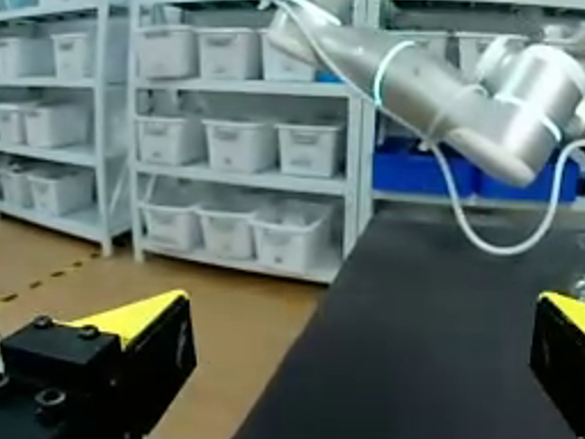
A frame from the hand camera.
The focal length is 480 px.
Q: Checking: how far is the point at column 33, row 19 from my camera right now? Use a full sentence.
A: In camera coordinates, the point at column 33, row 19 has a depth of 9.0 feet.
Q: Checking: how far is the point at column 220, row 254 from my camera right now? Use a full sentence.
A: In camera coordinates, the point at column 220, row 254 has a depth of 7.6 feet.
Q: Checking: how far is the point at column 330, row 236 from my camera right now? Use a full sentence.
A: In camera coordinates, the point at column 330, row 236 has a depth of 7.6 feet.
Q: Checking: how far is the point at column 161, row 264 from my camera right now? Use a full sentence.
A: In camera coordinates, the point at column 161, row 264 has a depth of 8.2 feet.
